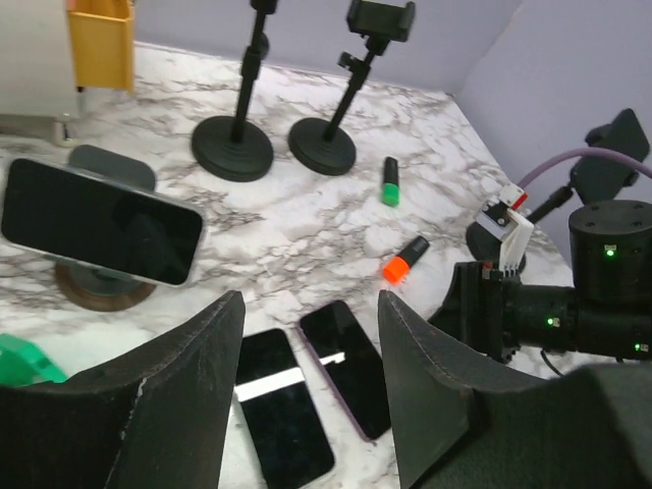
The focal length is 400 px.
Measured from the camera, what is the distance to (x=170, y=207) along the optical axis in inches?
12.62

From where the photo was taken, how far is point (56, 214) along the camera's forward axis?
308 millimetres

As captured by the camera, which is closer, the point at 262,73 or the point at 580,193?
the point at 580,193

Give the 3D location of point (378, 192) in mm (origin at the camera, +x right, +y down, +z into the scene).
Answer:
(77, -90, 626)

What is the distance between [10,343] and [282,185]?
353 mm

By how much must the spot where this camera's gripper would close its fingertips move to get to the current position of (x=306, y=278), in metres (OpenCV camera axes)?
(-0.021, 0.016, 0.331)

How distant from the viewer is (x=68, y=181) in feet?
0.989

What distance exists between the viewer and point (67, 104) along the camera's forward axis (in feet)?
1.258

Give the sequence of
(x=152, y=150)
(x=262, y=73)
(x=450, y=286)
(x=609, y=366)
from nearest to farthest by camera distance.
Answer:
1. (x=609, y=366)
2. (x=450, y=286)
3. (x=152, y=150)
4. (x=262, y=73)

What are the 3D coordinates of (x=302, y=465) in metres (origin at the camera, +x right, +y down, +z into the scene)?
(-0.025, 0.194, 0.356)

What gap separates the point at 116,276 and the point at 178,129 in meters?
0.272

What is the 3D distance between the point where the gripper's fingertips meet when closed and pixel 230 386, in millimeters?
42

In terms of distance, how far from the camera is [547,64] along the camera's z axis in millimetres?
763

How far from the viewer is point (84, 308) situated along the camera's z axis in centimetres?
36.3

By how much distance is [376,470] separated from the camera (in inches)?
15.30

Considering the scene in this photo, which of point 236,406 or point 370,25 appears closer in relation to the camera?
point 236,406

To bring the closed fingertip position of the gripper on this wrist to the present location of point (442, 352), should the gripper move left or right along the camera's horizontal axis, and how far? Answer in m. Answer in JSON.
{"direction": "right", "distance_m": 0.031}

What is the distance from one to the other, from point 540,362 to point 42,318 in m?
0.599

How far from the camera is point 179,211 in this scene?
0.322 meters

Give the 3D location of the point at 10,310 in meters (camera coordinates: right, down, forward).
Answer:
(-0.274, 0.052, 0.340)

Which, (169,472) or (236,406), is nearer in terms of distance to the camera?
(169,472)

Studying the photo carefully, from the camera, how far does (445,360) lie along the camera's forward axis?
0.082 meters

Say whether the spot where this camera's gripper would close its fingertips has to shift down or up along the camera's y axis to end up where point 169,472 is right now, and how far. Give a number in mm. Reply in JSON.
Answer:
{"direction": "down", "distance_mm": 25}

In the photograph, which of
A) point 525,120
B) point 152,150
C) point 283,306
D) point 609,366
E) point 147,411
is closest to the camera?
point 609,366

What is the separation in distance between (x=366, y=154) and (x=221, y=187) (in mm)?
268

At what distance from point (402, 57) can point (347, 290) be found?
1.833ft

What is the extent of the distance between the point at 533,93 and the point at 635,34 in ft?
0.584
